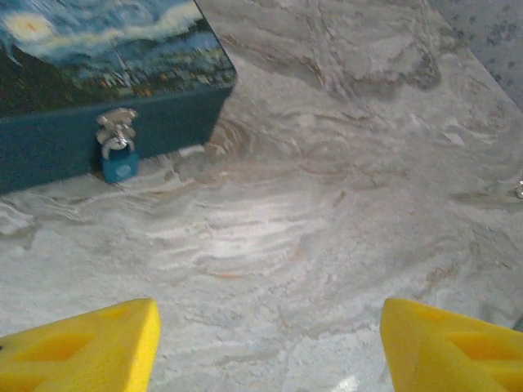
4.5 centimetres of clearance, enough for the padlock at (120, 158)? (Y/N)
Y
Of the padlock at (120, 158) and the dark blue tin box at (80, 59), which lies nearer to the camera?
the dark blue tin box
